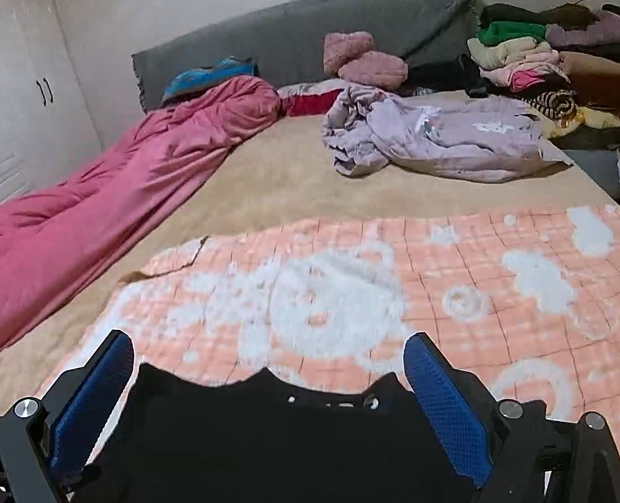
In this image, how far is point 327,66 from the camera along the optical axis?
1.537 m

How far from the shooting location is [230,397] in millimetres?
330

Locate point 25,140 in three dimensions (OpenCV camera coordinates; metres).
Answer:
(-1.935, -0.765, 1.694)

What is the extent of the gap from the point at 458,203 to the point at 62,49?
296.8 cm

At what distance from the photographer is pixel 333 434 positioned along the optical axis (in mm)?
285

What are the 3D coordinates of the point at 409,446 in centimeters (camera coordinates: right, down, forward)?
(9.1, 16.9, 25.9)

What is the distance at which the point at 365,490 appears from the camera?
23.4 cm

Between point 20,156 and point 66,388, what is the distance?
2.559 meters

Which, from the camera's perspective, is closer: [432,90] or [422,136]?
[422,136]

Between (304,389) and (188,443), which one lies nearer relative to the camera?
(188,443)

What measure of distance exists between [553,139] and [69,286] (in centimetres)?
169.2

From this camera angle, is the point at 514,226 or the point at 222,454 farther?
the point at 514,226

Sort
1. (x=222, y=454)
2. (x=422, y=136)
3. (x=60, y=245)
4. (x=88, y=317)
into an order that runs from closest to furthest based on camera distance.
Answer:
(x=222, y=454), (x=88, y=317), (x=60, y=245), (x=422, y=136)

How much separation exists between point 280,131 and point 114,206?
82.1 centimetres

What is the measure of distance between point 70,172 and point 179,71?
1.190 meters

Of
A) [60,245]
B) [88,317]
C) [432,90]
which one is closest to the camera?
[88,317]

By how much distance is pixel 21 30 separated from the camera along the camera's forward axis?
1.460 meters

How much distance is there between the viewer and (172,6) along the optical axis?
67.78 inches

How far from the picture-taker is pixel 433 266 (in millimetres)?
479

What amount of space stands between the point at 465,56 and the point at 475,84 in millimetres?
240

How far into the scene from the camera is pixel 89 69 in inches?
79.41

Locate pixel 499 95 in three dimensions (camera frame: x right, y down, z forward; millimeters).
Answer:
(881, -689, 1284)

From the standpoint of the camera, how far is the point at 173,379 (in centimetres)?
34.4
